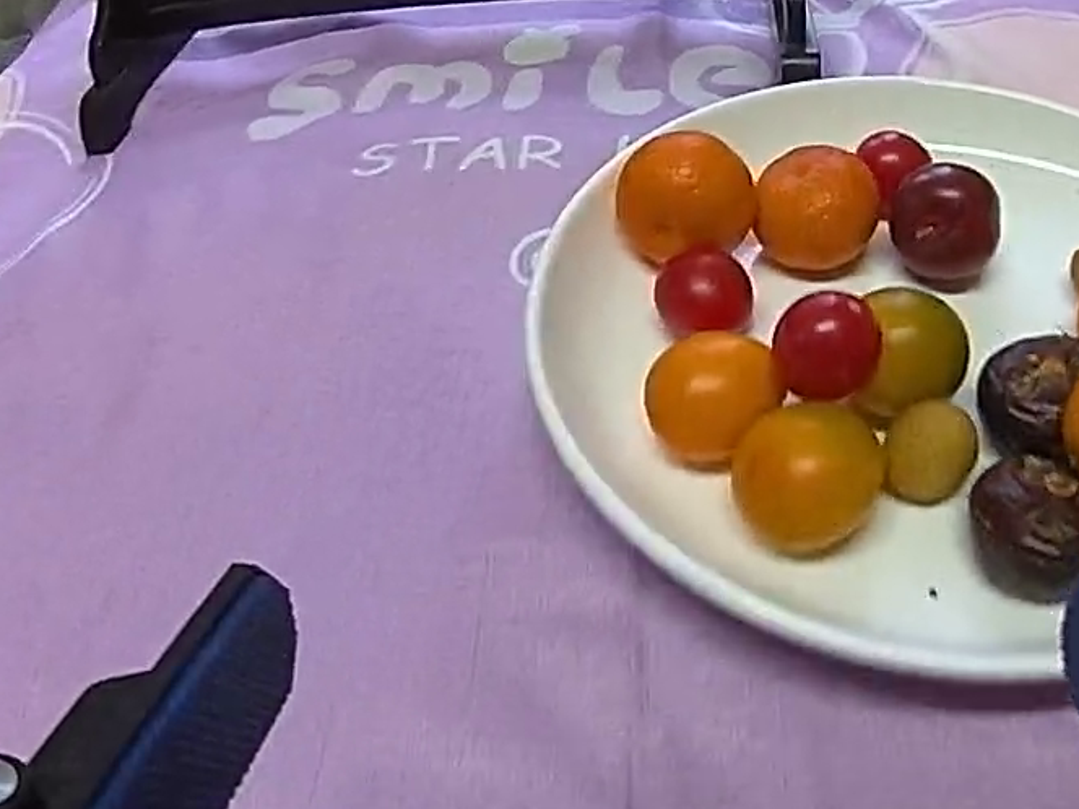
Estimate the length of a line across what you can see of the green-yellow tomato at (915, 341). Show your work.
True size ≈ 3.3 cm
Opposite edges: (909, 409), (920, 291)
Size in the image = √((920 − 909)² + (409 − 291)²) = 119 px
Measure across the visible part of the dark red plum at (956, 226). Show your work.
True size ≈ 3.8 cm
Opposite edges: (888, 226), (1000, 226)
Size in the image = 1000 − 888 = 112 px
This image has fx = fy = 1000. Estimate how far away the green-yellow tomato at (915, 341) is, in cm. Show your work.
Distance from the camera = focal length × true size ÷ size in the image = 1000 × 3.3 ÷ 119 = 27.7 cm
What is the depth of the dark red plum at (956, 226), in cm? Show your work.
Distance from the camera = focal length × true size ÷ size in the image = 1000 × 3.8 ÷ 112 = 33.9 cm
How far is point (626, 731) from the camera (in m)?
0.226
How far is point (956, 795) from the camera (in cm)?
20.9
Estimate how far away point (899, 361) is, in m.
0.267
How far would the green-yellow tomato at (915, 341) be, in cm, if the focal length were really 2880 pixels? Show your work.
Distance from the camera = focal length × true size ÷ size in the image = 2880 × 3.3 ÷ 119 = 79.9 cm
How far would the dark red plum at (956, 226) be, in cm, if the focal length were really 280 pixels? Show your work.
Distance from the camera = focal length × true size ÷ size in the image = 280 × 3.8 ÷ 112 = 9.5 cm
